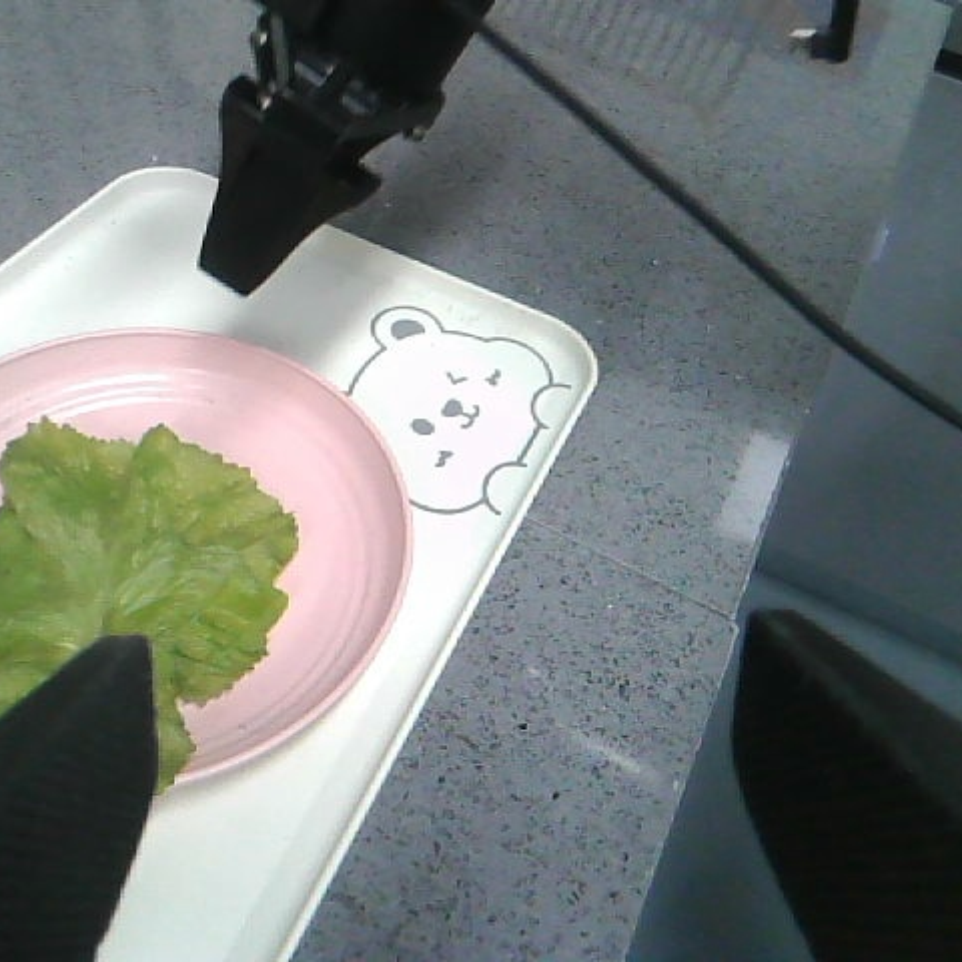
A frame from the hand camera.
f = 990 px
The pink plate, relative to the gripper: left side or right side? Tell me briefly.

Left!

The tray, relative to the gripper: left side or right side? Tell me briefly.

Right!

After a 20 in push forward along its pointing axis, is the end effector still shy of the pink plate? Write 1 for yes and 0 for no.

0

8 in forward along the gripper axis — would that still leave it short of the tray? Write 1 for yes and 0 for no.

1

